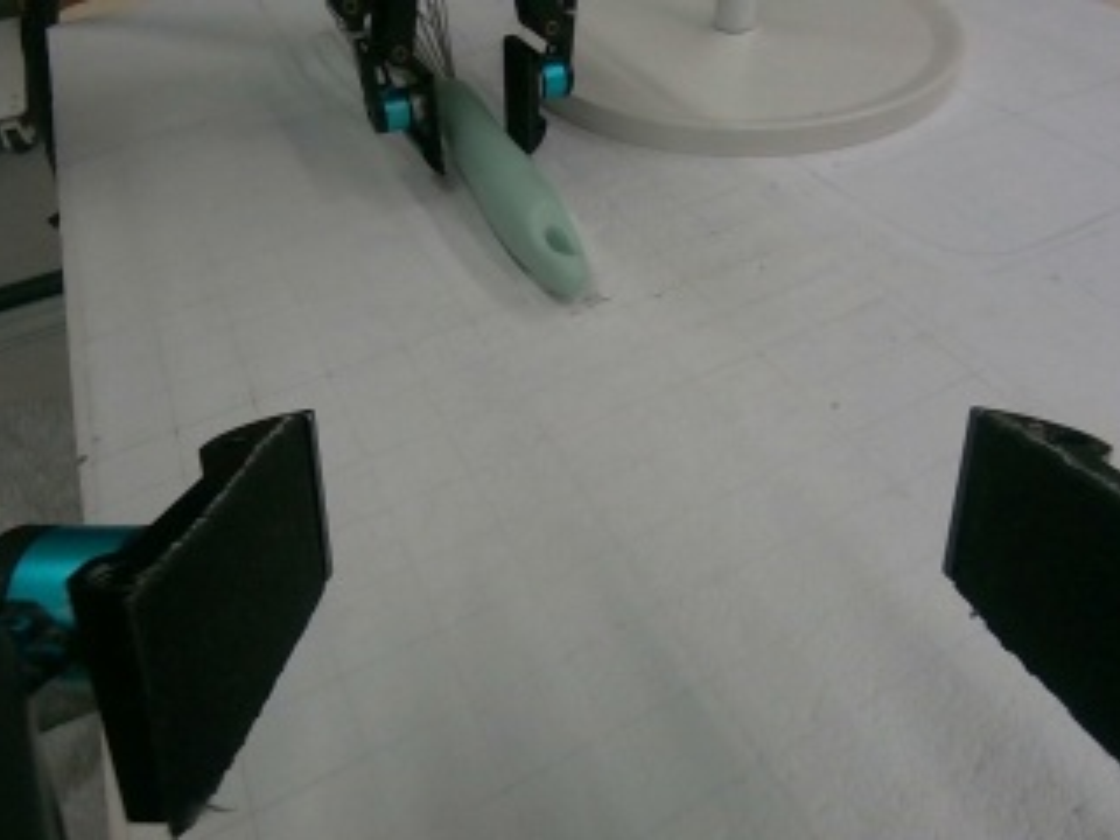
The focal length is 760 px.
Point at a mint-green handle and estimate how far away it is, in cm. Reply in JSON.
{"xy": [516, 201], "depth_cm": 25.8}
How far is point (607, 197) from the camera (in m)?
0.294
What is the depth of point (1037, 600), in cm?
8.4
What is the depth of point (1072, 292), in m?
0.239
